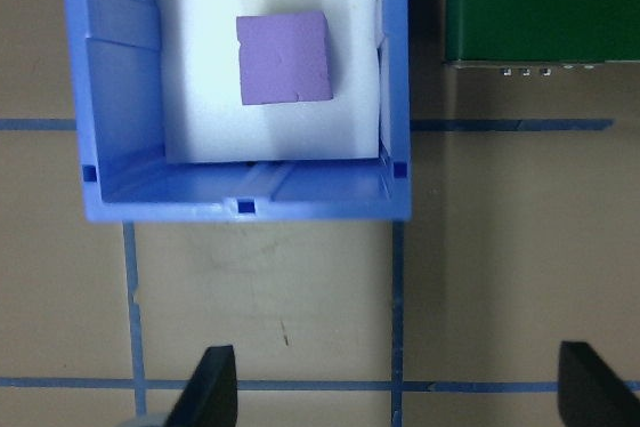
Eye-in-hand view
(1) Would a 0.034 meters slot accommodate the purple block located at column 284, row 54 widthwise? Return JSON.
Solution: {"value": false}
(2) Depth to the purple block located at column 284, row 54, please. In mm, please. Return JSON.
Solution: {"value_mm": 377}
